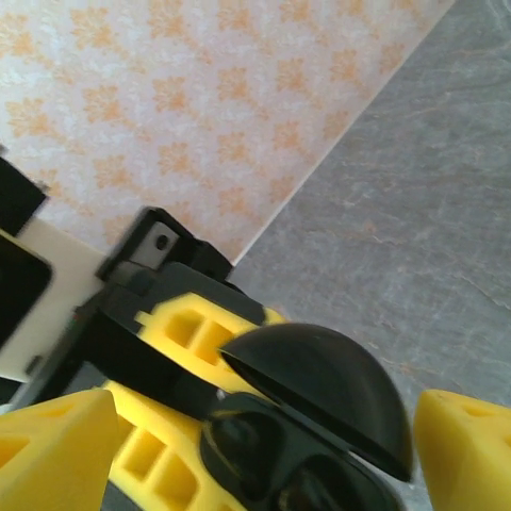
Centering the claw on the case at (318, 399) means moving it 0.009 metres to the right and 0.016 metres up.
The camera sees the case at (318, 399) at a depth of 0.074 metres.
